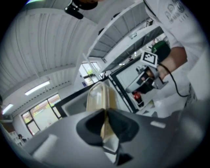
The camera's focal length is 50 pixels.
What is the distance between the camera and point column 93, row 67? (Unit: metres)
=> The camera is 0.902 metres from point column 93, row 67.
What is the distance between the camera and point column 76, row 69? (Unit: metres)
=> The camera is 2.344 metres from point column 76, row 69.
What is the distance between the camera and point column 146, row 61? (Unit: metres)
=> The camera is 0.140 metres from point column 146, row 61.
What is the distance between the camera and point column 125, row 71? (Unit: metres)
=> The camera is 0.407 metres from point column 125, row 71.
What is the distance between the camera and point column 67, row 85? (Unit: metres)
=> The camera is 3.101 metres from point column 67, row 85.
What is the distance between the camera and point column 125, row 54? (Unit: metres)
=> The camera is 0.760 metres from point column 125, row 54.
